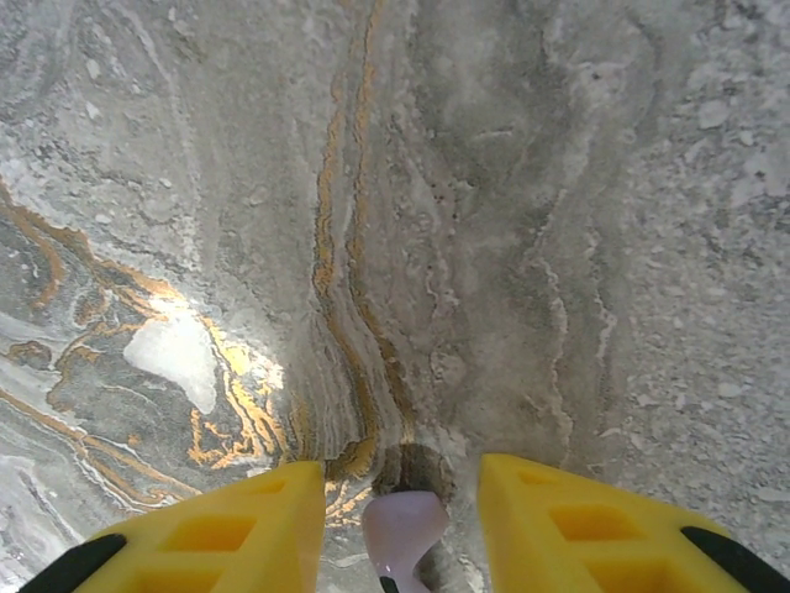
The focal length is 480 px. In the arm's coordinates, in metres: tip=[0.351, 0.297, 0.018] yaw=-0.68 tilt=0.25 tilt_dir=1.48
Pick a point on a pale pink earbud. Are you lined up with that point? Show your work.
Pale pink earbud: pixel (404, 525)
Where the gripper would land: (403, 472)
Offset right in the image ≈ 0.001 m
Offset up in the image ≈ -0.006 m
Image right, in the arm's axes = (cos(yaw), sin(yaw)) = (cos(-0.68), sin(-0.68)) = (0.778, -0.629)
Image up, in the arm's axes = (-sin(yaw), cos(yaw)) = (0.629, 0.778)
Move = offset right × image right + offset up × image up = 0.001 × (0.778, -0.629) + (-0.006) × (0.629, 0.778) = (-0.003, -0.005) m
New position = tip + move = (0.351, 0.297) + (-0.003, -0.005) = (0.348, 0.292) m
Distance to move = √((-0.003)² + (-0.005)²) = 0.006 m
Lined up (within 0.02 m)? 0.006 < 0.02, so yes
